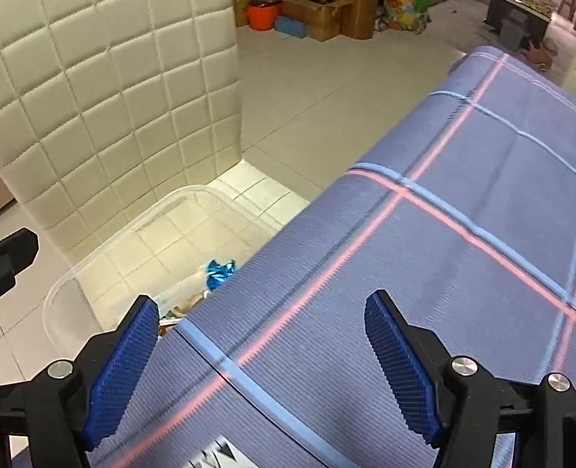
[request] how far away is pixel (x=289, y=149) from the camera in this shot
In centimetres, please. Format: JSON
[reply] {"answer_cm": 139.4}
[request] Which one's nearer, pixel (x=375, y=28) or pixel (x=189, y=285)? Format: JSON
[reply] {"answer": "pixel (x=189, y=285)"}
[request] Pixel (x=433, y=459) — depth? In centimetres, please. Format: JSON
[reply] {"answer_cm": 14.4}
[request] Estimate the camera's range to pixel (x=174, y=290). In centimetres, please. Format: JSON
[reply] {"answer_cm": 46.3}
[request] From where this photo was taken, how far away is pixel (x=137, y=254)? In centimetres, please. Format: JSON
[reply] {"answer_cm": 44.5}
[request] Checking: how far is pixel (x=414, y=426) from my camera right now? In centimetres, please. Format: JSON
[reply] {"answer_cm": 7.5}
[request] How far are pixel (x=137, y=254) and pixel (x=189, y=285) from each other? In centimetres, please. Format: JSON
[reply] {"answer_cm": 8.4}
